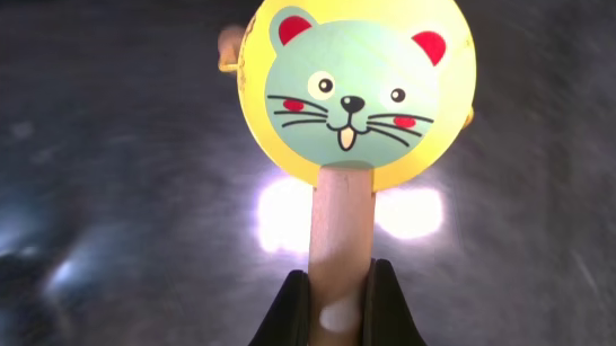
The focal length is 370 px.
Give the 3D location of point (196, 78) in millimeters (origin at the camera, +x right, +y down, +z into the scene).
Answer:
(-78, -67, 258)

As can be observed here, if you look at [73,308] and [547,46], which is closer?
[547,46]

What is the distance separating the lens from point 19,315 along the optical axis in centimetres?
29.6

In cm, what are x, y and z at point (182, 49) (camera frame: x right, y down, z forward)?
(-8.7, -8.6, 25.3)

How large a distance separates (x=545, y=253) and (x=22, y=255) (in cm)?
40.1

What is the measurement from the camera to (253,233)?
28.1cm

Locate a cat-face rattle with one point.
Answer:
(350,77)

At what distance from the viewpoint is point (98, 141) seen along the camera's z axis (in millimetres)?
267

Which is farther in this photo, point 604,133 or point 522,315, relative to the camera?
point 522,315

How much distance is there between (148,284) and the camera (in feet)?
0.950

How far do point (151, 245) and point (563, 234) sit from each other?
1.019 ft

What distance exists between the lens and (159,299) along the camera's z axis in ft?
0.959

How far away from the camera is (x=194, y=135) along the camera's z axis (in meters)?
0.266

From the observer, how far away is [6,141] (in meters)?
0.267

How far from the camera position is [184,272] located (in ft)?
0.943

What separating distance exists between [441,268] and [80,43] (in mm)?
308

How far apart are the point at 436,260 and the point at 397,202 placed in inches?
2.18
